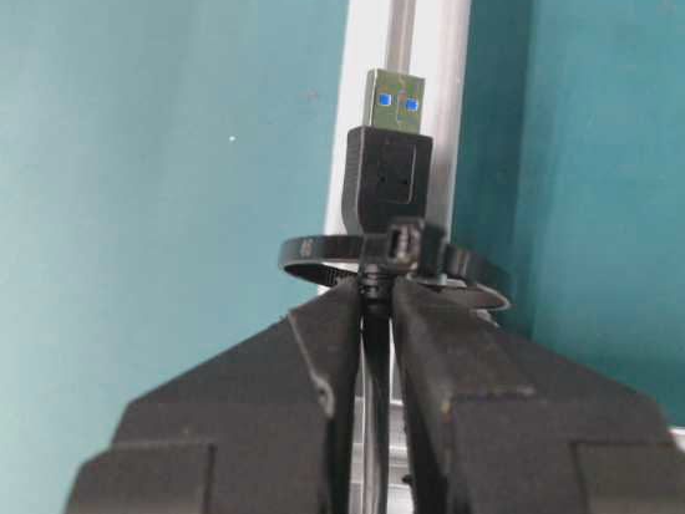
I'd like the distance from the camera to the silver aluminium frame rail at (439, 40).
That's 197 mm.

At what distance from the camera does point (379, 45) appear?
Looks like 198 mm.

